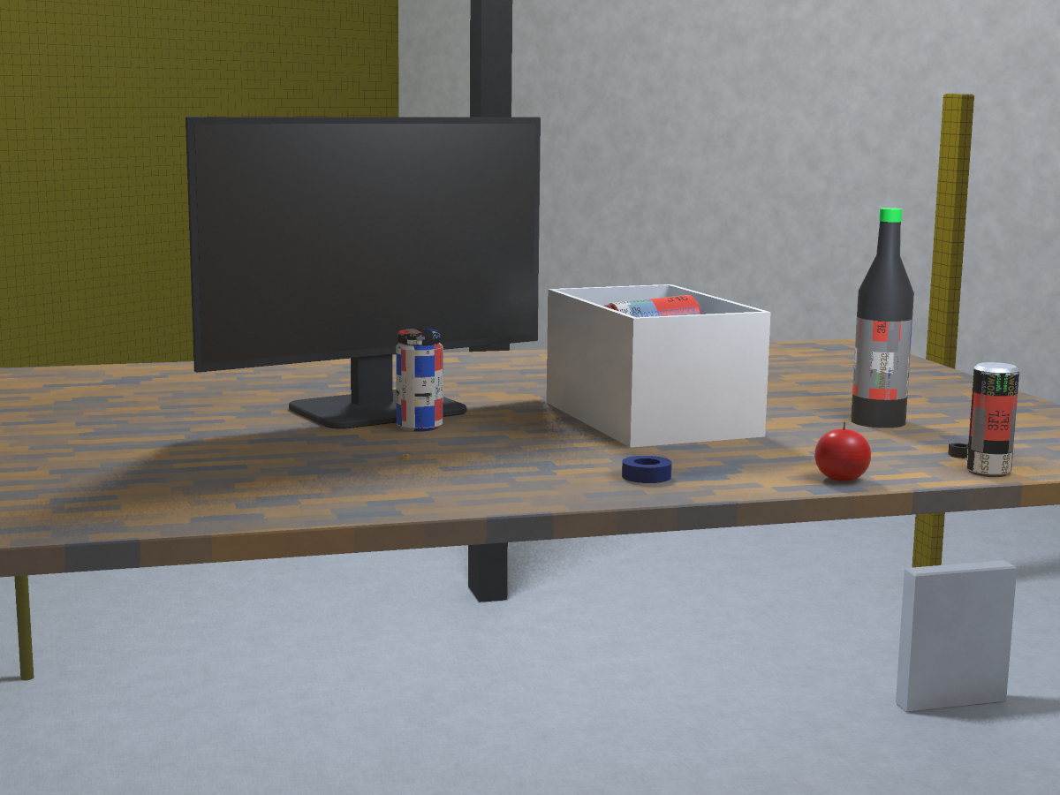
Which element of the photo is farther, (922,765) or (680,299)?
(922,765)

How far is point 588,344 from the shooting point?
2.05m

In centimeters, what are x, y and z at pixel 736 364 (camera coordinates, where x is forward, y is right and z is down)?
(197.1, 27.4, -4.4)

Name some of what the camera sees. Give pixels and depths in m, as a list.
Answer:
- monitor (359, 244): 2.076 m
- can (993, 419): 1.792 m

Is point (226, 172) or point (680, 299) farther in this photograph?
point (680, 299)

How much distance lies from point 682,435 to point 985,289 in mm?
3608

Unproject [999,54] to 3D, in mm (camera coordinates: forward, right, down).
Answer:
(5099, 1611, -1178)

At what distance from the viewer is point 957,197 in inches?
147.47

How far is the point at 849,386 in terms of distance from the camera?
2.36 m

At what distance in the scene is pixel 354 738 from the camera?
302.0 cm

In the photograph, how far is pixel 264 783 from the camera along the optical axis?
9.262 feet

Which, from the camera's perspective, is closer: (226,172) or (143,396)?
(226,172)

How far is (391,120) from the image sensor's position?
2.07m

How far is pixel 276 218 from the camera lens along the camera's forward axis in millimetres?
2003

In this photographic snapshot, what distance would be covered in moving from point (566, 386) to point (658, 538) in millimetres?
2334

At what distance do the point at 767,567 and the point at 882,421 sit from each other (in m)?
2.13

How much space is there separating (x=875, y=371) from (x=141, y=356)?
13.606 ft

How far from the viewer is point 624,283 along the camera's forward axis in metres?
6.14
